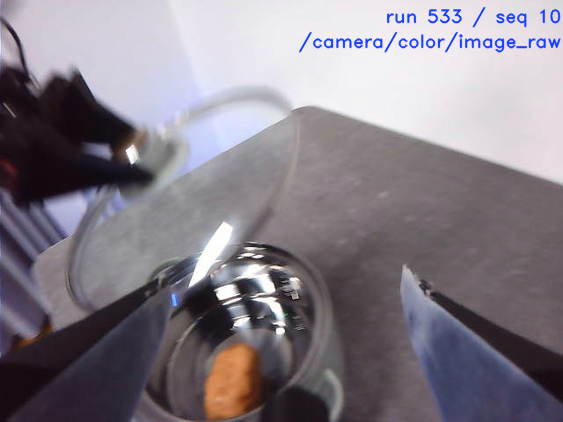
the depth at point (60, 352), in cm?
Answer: Roughly 8.0 centimeters.
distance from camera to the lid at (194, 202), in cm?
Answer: Roughly 85.3 centimeters from the viewpoint.
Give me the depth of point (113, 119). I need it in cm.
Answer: Approximately 35.1 centimeters.
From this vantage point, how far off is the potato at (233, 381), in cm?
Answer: About 41.7 centimeters.
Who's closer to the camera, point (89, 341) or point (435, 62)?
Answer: Point (89, 341) is closer to the camera.
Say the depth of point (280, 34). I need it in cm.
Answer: The depth is 105.1 centimeters.
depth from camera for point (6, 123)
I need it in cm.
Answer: About 28.3 centimeters.
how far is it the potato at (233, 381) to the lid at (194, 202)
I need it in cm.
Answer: Close to 49.9 centimeters.
